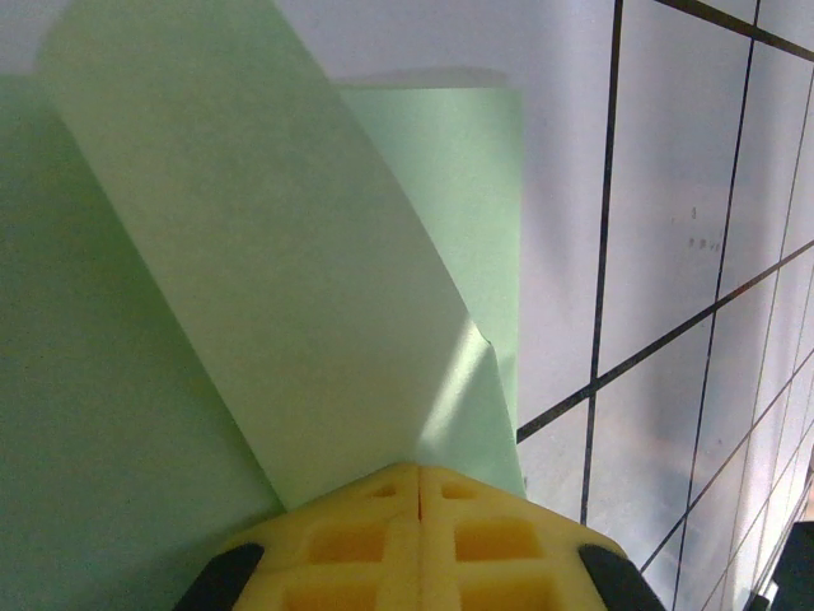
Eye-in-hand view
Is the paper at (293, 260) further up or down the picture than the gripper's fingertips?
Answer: up
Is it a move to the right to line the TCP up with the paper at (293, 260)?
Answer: no
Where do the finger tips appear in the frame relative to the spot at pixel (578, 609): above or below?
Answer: above
